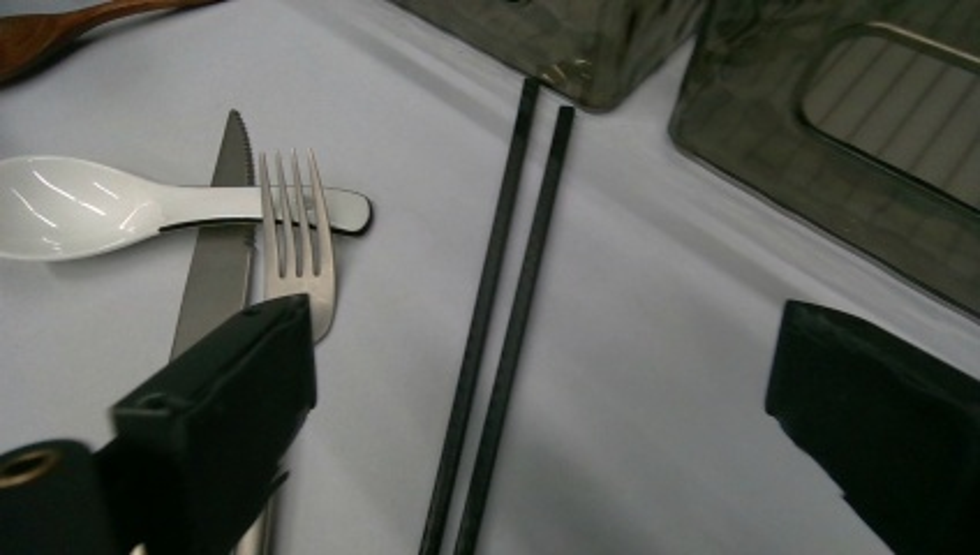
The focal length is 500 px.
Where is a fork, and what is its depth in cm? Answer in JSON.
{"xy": [297, 246], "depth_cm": 16.4}
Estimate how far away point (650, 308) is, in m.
0.149
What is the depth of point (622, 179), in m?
0.171
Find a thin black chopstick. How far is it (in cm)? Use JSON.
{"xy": [491, 433], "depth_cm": 13.4}
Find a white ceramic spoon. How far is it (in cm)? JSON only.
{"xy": [79, 209], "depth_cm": 17.1}
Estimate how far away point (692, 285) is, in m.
0.151
